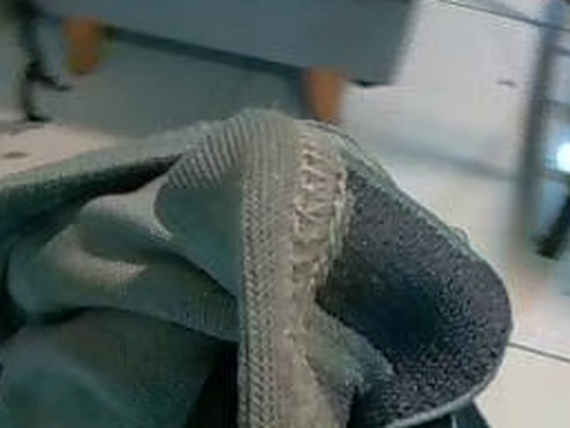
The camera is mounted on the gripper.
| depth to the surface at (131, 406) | 0.109 m |
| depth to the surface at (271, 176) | 0.084 m |
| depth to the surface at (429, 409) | 0.081 m |
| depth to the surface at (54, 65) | 1.094 m |
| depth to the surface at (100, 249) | 0.114 m |
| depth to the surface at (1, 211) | 0.125 m |
